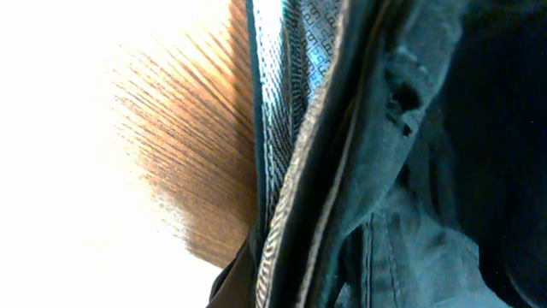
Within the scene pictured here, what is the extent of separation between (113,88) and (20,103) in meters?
0.026

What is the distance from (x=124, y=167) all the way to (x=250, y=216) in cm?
6.4

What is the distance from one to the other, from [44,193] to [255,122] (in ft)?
0.267

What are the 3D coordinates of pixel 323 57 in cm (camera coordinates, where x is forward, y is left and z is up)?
(11.5, -2.1, 4.0)

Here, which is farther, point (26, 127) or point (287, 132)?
point (287, 132)

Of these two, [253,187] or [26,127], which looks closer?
[26,127]

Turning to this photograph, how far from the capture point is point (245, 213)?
14.0cm

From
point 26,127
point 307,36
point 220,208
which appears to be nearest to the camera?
point 26,127

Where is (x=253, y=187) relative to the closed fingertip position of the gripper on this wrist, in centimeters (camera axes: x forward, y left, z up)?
(4.0, 0.9, 1.8)

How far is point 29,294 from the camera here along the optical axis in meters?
0.109

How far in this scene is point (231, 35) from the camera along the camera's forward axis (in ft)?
0.337

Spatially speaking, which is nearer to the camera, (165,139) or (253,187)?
(165,139)

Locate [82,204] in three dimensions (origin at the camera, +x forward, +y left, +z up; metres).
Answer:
(0.104, 0.072, -0.019)

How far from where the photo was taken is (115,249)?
11.7 cm

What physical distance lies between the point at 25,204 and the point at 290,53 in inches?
4.35

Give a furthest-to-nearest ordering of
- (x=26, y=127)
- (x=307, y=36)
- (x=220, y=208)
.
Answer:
(x=220, y=208) → (x=307, y=36) → (x=26, y=127)

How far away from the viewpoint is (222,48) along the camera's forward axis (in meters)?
0.103

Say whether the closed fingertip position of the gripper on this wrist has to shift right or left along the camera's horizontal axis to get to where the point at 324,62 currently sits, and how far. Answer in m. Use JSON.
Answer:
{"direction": "right", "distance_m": 0.022}

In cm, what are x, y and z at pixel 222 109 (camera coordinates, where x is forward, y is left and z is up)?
(11.3, 2.1, 1.8)

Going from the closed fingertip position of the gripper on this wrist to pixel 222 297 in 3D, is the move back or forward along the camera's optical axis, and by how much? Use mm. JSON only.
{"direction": "back", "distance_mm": 36}

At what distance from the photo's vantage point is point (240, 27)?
0.339 ft

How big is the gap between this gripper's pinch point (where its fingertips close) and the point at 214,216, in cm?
4.6

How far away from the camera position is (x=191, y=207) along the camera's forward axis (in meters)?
0.125

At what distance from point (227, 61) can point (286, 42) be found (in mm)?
24

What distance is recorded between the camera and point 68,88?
0.288 feet

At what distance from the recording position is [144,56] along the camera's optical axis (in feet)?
0.307

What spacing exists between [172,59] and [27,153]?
0.056 metres
